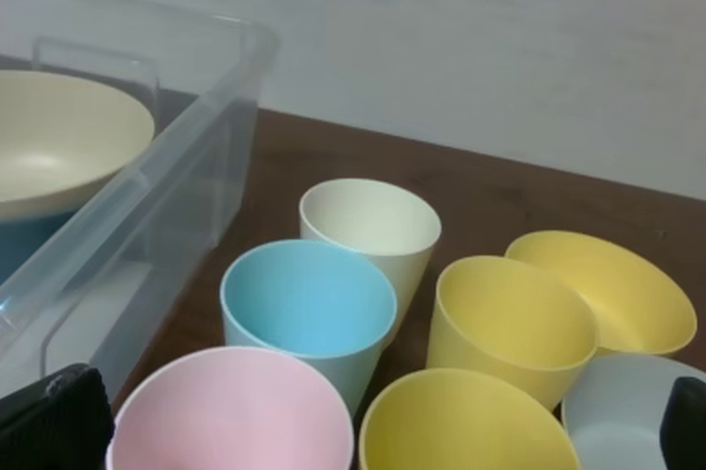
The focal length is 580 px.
Would cropping away the left half of this picture keep the yellow cup at <642, 308> in view? Return JSON.
=> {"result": "yes"}
If the arm jogs its gripper a bit to the right in the camera image, does that move it toward or away from the yellow cup at <642, 308>? Return JSON.
=> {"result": "toward"}
Suppose we store range-from-camera for the yellow cup at <642, 308> and the pink cup at <229, 454>. Which gets the maximum of the two ranges, the pink cup at <229, 454> or the yellow cup at <642, 308>? Return JSON.
=> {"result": "the yellow cup"}
